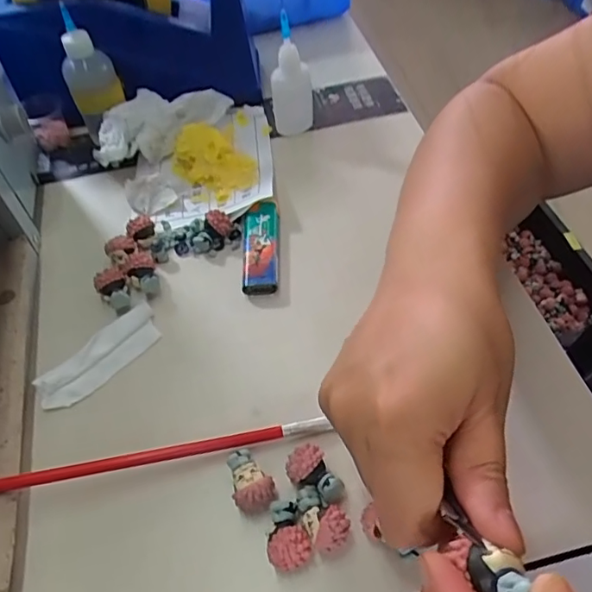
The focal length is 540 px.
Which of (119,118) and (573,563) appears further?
(119,118)

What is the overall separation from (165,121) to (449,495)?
0.365 m

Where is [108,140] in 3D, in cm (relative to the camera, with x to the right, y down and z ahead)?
(-14.1, -11.7, 40.4)

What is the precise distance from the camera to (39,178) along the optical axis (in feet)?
1.375

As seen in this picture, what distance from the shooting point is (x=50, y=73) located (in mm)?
446

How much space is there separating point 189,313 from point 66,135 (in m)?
0.229

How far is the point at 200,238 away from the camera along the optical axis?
0.359 meters

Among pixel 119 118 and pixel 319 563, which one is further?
pixel 119 118

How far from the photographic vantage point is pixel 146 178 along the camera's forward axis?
0.397 metres

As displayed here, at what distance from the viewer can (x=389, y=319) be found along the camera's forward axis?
0.202m

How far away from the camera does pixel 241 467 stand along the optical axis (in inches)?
10.17

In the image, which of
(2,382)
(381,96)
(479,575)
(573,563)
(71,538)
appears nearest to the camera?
(479,575)

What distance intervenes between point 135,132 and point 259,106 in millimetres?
111

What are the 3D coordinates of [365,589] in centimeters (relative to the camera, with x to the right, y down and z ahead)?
(3.1, 13.1, 23.8)

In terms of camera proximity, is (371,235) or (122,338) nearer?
(122,338)

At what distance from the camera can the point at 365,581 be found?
0.789ft

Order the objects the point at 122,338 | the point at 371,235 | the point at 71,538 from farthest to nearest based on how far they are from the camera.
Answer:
1. the point at 371,235
2. the point at 122,338
3. the point at 71,538

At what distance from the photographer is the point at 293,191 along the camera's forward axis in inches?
15.38

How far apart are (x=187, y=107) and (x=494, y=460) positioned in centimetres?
36.5

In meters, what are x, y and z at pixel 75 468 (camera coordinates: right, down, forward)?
(-0.108, 0.084, 0.262)

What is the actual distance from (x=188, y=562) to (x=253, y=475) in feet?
0.166

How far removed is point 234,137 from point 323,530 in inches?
12.38

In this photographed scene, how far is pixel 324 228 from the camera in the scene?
37.7 centimetres
